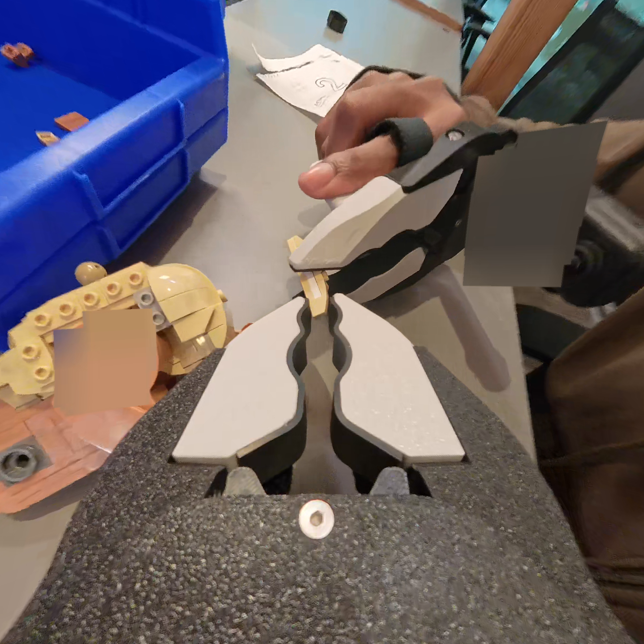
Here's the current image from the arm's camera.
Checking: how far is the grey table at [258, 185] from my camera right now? ~10.0 inches
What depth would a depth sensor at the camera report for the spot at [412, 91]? ~6.0 inches
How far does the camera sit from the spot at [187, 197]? ~8.8 inches
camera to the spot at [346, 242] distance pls ~4.9 inches
